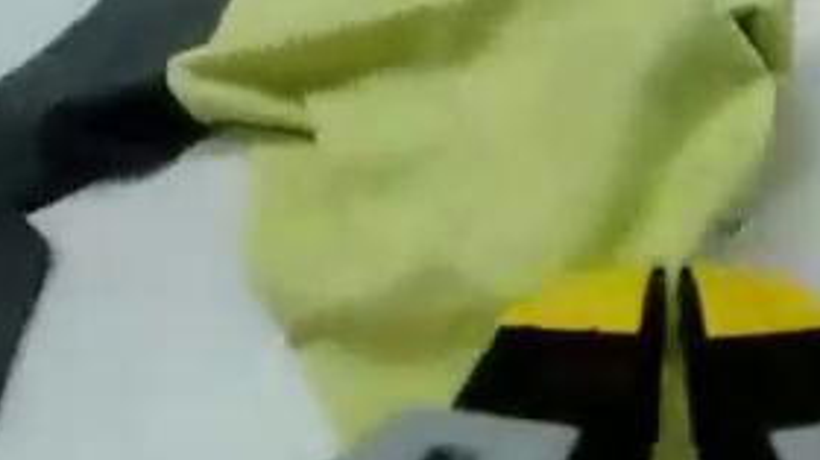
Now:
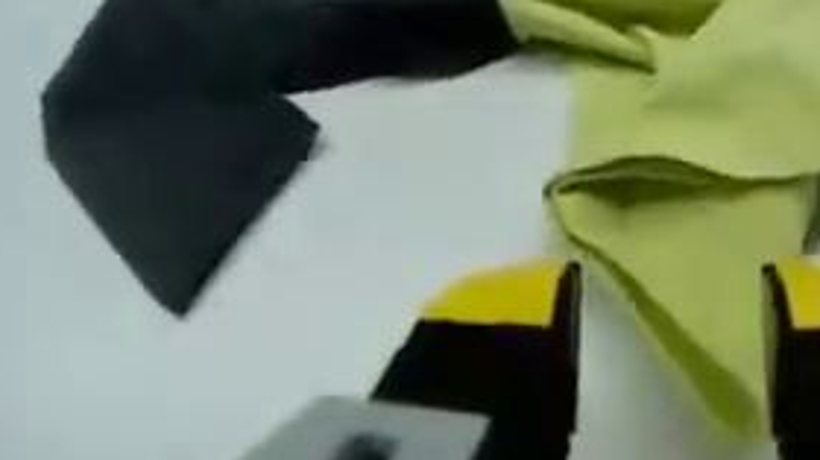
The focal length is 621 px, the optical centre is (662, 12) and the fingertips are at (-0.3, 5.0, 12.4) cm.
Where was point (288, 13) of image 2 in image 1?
[15, 130]
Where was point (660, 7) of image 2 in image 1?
[323, 64]
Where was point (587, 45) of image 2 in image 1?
[255, 120]
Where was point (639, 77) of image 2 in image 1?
[306, 146]
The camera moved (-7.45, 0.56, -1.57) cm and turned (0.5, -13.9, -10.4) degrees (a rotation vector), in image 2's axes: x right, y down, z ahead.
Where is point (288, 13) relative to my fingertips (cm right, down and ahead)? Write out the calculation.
Same point in image 1: (15, 130)
Lens distortion: too large to triangulate
Depth ≈ 21.3 cm
Right of the camera ≈ -14.8 cm
Down from the camera ≈ 0.0 cm
Offset = (right, down, depth) - fingertips = (-14.8, 0.0, 21.3) - (-0.3, 5.0, 12.4) = (-14.5, -5.0, 8.9) cm
Between the fingers? no
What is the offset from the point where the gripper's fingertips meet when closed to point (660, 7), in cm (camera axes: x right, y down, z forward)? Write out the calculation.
Same point in image 1: (323, 64)
Lens distortion: too large to triangulate
Depth ≈ 24.8 cm
Right of the camera = (x - centre x) * depth / focal length = (660 - 662) * 24.8 / 621 = -0.1 cm
Down from the camera = (y - centre y) * depth / focal length = (7 - 12) * 24.8 / 621 = -0.2 cm
Offset = (right, down, depth) - fingertips = (-0.1, -0.2, 24.8) - (-0.3, 5.0, 12.4) = (0.2, -5.2, 12.4) cm
Between the fingers? no
